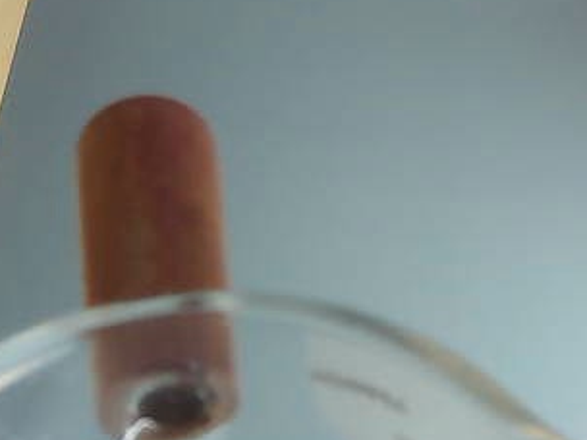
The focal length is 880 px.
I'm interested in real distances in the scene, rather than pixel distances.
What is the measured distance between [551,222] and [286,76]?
753 millimetres

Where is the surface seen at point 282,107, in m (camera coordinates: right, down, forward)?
(-0.026, -0.278, 2.157)

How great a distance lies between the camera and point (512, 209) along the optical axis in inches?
77.30

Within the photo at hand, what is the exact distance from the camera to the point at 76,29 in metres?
2.326

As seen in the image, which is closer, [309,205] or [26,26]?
[309,205]

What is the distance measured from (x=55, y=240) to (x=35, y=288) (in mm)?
122

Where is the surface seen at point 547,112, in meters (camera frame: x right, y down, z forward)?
(0.619, -0.261, 2.111)

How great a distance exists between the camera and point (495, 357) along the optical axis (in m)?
1.766

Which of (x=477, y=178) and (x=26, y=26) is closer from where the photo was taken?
(x=477, y=178)

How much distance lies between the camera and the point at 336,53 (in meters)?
2.257

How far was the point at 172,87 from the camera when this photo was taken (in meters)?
2.200

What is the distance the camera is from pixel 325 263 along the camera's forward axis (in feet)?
6.232

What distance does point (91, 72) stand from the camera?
223.2 cm

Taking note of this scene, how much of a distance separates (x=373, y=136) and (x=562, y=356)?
68.3 centimetres

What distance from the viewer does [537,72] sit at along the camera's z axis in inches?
85.98

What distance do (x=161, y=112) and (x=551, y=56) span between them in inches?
88.32

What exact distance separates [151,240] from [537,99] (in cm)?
214.7

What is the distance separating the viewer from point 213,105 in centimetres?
216.4

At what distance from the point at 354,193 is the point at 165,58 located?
637 mm

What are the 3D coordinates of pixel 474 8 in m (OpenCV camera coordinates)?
(0.482, -0.565, 2.321)
